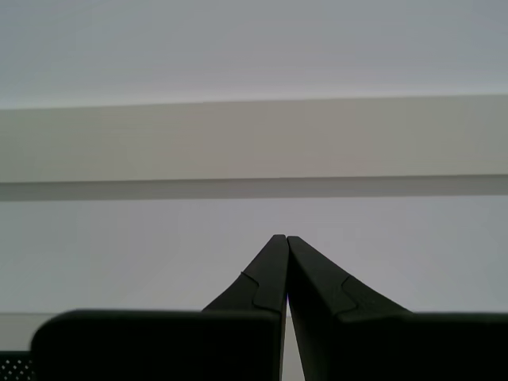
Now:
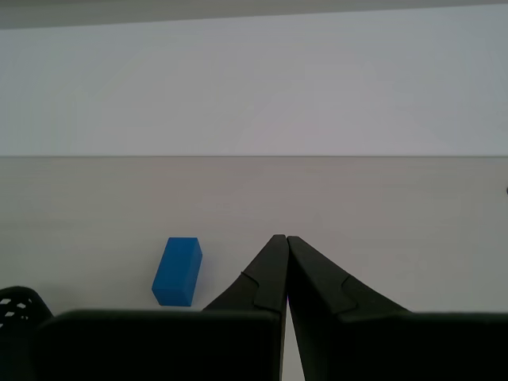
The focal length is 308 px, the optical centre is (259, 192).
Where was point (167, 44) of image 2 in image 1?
[155, 215]
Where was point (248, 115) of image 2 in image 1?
[225, 276]
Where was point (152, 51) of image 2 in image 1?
[141, 219]
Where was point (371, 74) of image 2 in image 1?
[334, 243]
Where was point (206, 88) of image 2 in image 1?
[187, 251]
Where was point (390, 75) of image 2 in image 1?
[351, 243]
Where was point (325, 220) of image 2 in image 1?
out of view
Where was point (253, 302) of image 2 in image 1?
on the gripper
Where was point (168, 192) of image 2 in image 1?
hidden
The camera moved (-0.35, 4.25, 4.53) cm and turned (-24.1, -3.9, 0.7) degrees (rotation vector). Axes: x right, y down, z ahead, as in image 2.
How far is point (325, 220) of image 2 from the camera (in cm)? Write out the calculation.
Same point in image 1: out of view, so can't triangulate
Estimated depth ≈ 45.5 cm
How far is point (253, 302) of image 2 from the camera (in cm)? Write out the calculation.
Same point in image 1: it moves with the camera, so can't triangulate
Estimated depth ≈ 6.0 cm
